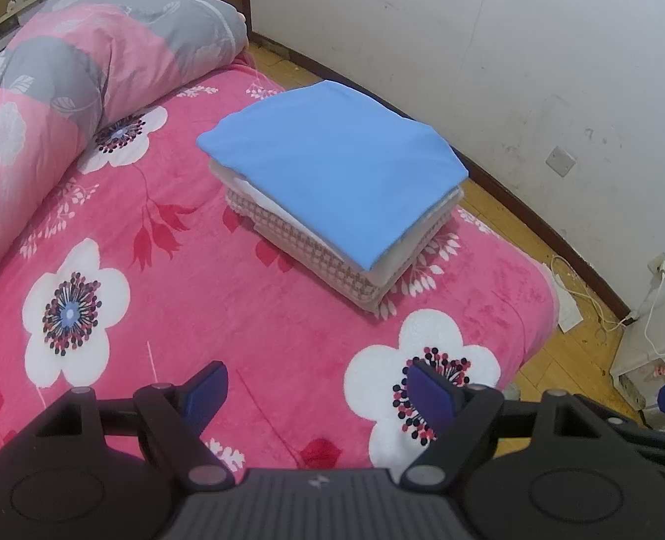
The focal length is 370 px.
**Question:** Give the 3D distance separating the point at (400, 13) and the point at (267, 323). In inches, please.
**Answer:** 49.5 inches

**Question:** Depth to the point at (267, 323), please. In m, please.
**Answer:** 0.498 meters

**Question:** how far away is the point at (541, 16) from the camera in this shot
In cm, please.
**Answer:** 76.5 centimeters

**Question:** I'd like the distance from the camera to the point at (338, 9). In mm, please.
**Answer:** 1299 millimeters

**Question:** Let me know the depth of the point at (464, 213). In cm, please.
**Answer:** 62.4 centimeters

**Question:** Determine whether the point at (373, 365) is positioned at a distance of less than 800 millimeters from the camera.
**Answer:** Yes

